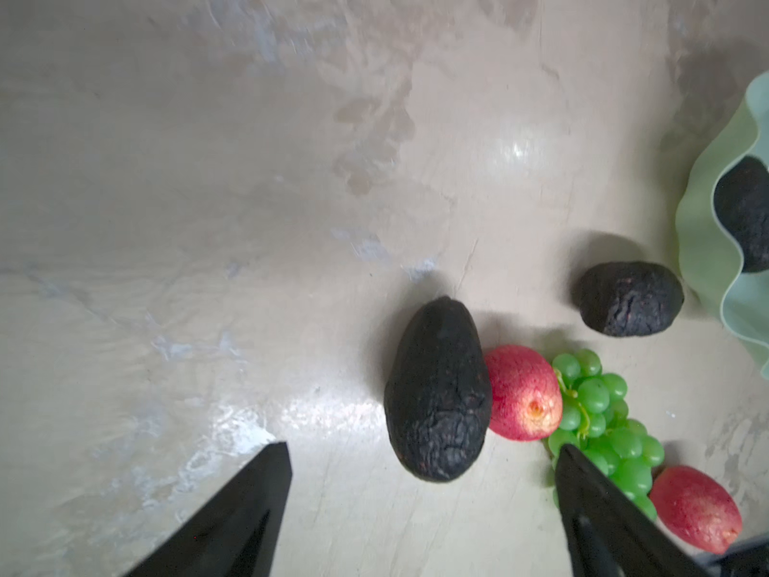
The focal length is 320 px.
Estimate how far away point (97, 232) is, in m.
0.155
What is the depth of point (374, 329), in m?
0.205
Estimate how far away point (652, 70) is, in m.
0.268
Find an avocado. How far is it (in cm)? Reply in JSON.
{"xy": [436, 393], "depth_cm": 16.3}
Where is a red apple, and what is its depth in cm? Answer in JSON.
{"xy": [523, 379], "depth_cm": 19.1}
